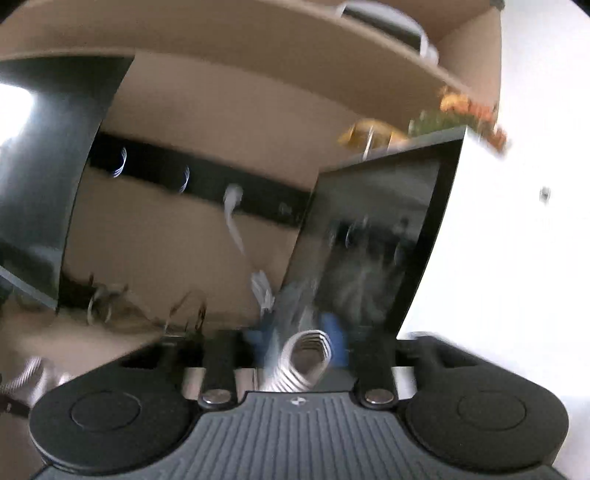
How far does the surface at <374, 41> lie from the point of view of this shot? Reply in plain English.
11.8 inches.

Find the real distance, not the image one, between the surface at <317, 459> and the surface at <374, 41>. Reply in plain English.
The distance is about 17.4 inches.

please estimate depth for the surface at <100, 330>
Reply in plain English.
Roughly 16.1 inches.

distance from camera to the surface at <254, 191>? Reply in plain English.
The surface at <254, 191> sits about 20.1 inches away.

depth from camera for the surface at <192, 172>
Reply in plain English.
It's 19.5 inches away.

